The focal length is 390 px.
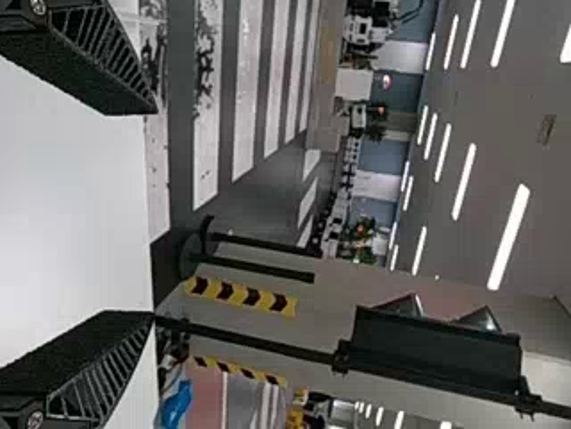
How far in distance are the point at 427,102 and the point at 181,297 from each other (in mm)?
11215

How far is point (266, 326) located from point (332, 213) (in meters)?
8.646

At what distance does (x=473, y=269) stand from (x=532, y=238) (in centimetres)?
159.5

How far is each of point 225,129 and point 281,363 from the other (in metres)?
1.770

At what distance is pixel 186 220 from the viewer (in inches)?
101.63

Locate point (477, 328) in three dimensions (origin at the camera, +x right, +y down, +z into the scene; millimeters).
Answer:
(840, 497, 1673)

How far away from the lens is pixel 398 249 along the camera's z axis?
11991 mm

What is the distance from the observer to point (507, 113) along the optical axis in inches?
183.09

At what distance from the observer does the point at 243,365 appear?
9.174 feet

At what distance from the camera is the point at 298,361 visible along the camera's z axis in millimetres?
2676

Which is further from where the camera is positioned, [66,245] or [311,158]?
[311,158]

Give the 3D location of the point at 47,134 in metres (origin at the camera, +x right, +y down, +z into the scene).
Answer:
(-0.274, -0.092, 0.447)

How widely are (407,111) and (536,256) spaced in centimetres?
1180.1

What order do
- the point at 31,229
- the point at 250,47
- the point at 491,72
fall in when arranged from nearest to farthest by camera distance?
the point at 31,229 < the point at 250,47 < the point at 491,72

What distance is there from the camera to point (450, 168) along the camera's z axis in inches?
287.12

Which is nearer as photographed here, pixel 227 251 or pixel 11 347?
pixel 11 347

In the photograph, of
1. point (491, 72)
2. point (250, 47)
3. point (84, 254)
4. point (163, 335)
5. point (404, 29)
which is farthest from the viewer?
point (404, 29)

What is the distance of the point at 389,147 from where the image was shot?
1464.2cm

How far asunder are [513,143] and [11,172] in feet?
16.067

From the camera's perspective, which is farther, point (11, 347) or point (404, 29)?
point (404, 29)

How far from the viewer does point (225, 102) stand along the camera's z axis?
2.889 meters

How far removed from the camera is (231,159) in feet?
10.532

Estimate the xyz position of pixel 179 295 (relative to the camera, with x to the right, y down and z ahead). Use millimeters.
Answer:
(-727, 558, 2671)
